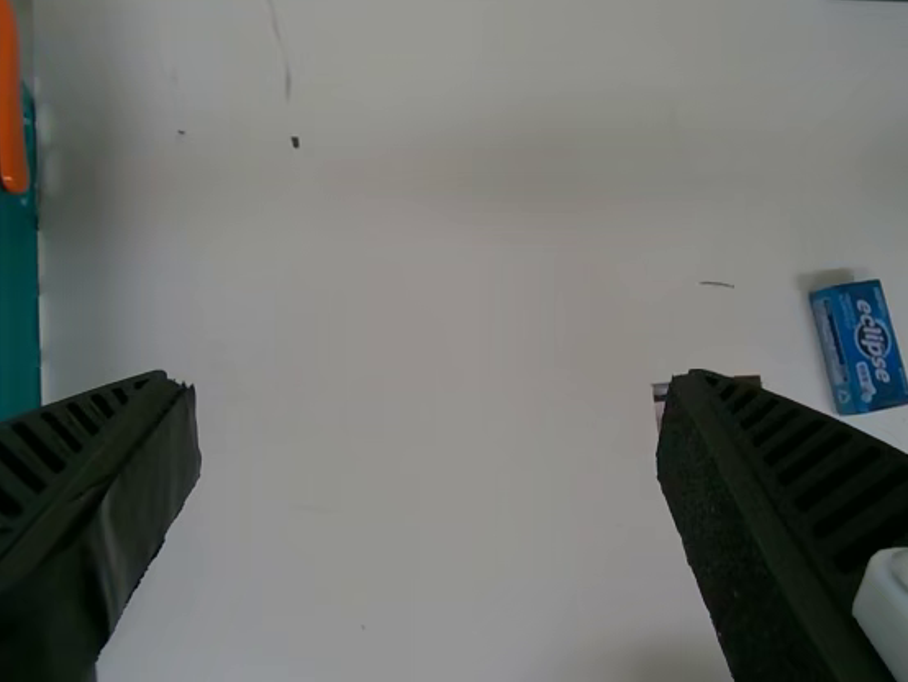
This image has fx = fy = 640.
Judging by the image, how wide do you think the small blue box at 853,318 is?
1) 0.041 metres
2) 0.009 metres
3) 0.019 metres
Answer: 1
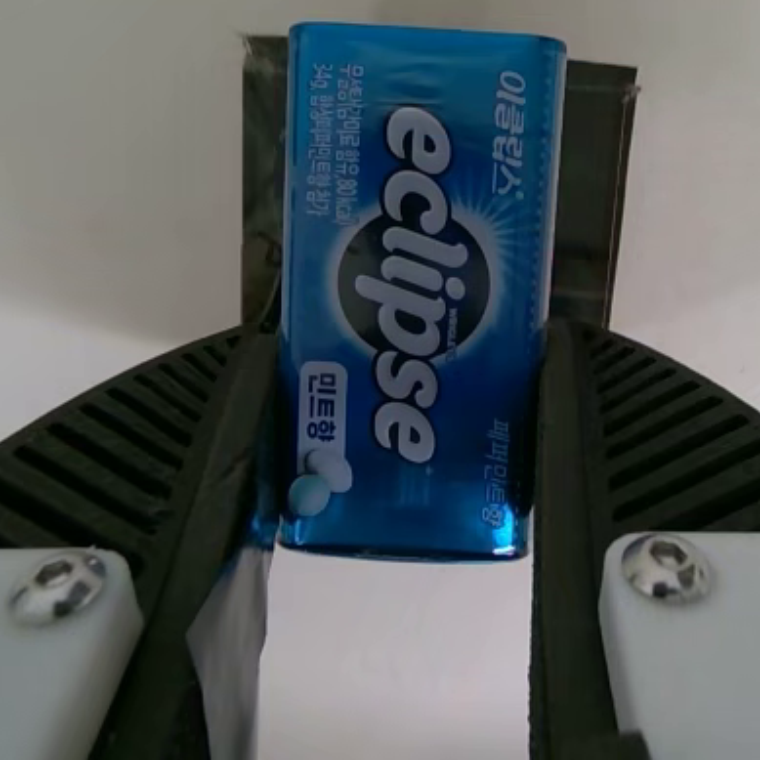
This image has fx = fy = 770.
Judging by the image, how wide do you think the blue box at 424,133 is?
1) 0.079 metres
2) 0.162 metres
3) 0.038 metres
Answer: 3
